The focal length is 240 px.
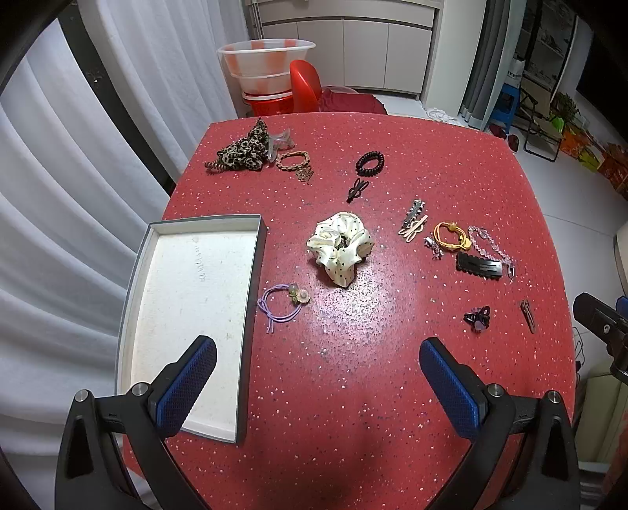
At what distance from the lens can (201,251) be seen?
0.34 m

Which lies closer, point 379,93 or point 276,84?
point 276,84

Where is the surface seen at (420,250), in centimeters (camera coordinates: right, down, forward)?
(14.6, -2.6, 31.6)

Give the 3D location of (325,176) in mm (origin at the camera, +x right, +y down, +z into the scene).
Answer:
(17, -152, 380)

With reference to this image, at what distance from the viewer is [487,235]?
31.6 centimetres

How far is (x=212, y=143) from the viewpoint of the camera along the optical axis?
457 mm

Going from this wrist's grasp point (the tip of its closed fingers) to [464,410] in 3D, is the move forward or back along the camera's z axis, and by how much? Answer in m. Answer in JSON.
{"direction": "back", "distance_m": 0.068}

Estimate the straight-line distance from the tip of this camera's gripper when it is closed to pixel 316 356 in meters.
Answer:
0.16

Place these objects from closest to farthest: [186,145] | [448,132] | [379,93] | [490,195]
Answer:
[490,195]
[448,132]
[186,145]
[379,93]

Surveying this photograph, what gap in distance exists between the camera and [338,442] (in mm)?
229

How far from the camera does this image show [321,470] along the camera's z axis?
0.705ft

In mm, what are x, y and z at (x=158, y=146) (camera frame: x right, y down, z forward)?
(-453, -352, 526)

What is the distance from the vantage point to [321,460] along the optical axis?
221mm

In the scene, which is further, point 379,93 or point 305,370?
point 379,93

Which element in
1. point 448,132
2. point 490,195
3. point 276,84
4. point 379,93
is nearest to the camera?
point 490,195

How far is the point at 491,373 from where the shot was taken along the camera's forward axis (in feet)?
0.79

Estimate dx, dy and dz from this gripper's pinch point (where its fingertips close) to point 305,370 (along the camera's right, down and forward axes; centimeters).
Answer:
(-1.2, 8.4, 13.7)

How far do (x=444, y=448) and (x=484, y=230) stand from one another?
32.4 cm

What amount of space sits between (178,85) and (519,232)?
95.5 centimetres

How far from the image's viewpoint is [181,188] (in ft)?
1.32

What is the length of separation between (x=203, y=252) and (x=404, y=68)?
5.669ft

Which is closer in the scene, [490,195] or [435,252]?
[435,252]

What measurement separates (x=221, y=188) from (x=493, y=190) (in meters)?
0.51

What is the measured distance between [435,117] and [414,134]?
4.239 feet

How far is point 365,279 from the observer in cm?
30.6

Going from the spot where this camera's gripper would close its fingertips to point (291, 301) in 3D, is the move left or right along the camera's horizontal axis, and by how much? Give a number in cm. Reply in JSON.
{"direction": "left", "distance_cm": 3.0}

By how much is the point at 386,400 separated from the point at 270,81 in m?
1.20
